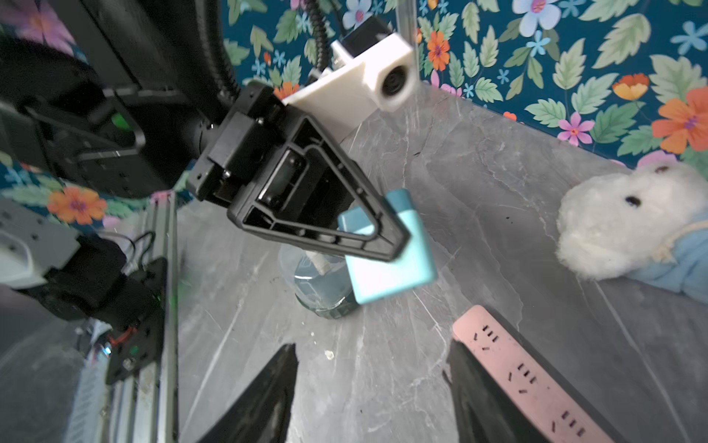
If a flashlight at the pink power strip at (528, 379) were aimed straight at the teal block at (386, 276), which way across the photo would its beam point, right or left?
Answer: left
If this photo were turned upside down, which would then appear lower in it: the teal block at (386, 276) or the pink power strip at (528, 379)?
Answer: the teal block
When painting this scene from back to front, would the teal block at (386, 276) be painted before the pink power strip at (528, 379)?
Answer: no
If a level laser beam moves downward across the image from its top, which of the teal block at (386, 276) or the pink power strip at (528, 379) does it cross first?
Answer: the teal block
To give the teal block at (386, 276) more sideways clearance from the pink power strip at (528, 379), which way should the teal block at (386, 276) be slid in the image, right or left?
Answer: left
